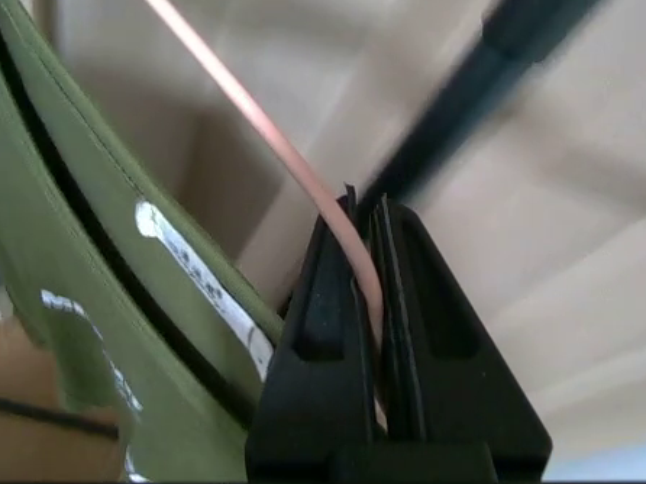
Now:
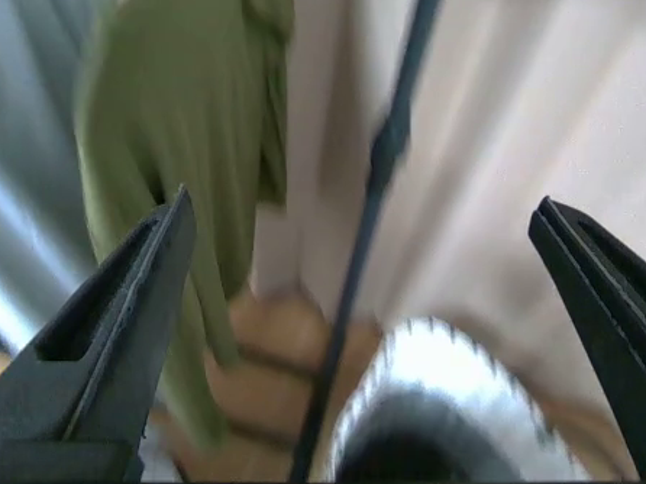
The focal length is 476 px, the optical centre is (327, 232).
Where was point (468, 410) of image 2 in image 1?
out of view
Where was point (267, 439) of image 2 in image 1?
out of view
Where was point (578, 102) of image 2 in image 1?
[467, 250]
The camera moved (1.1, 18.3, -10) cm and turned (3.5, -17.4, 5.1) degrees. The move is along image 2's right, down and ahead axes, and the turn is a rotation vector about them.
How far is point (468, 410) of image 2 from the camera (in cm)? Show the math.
In image 1: out of view, so can't triangulate
Estimated depth ~ 71.5 cm
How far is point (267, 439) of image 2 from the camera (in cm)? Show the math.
In image 1: out of view, so can't triangulate
Estimated depth ~ 93.3 cm
